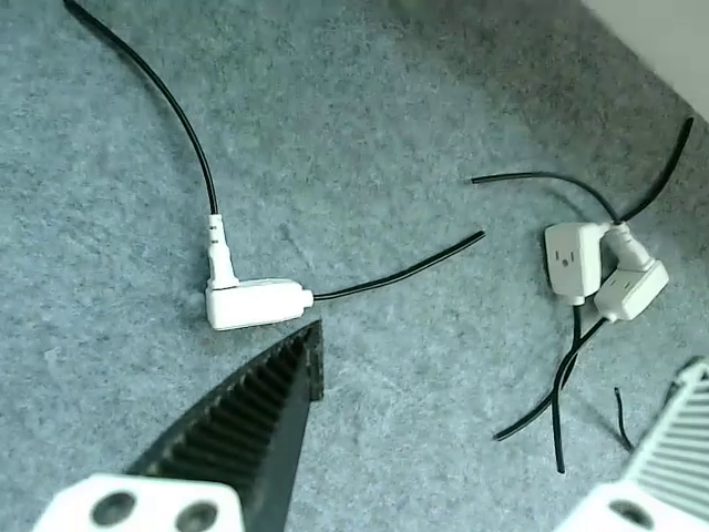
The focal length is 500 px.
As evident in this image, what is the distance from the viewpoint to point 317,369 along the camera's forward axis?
4.81 inches

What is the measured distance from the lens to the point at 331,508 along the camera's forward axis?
311 millimetres

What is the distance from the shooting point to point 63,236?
0.825ft

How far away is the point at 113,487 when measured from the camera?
7.3 cm

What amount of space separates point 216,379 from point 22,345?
0.096 meters

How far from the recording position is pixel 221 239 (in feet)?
0.863

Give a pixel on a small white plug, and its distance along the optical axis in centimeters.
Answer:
(219, 254), 26.2 centimeters

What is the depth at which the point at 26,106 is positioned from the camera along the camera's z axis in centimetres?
24.2

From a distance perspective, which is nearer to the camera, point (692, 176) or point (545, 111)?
point (545, 111)

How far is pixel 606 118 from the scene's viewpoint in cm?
37.8

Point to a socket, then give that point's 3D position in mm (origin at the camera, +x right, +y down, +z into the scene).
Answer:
[575, 261], at (153, -5, 350)

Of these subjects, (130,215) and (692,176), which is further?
(692,176)

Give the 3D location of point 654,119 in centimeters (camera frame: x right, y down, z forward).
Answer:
(23.6, -11.7, 39.5)

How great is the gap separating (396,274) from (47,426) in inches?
8.17

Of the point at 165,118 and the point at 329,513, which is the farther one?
the point at 329,513

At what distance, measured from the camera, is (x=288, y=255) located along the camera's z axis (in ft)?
0.963

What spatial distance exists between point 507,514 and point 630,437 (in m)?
0.126

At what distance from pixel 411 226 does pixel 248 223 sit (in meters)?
0.104

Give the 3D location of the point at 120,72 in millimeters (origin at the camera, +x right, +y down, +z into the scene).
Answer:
(-120, -99, 256)
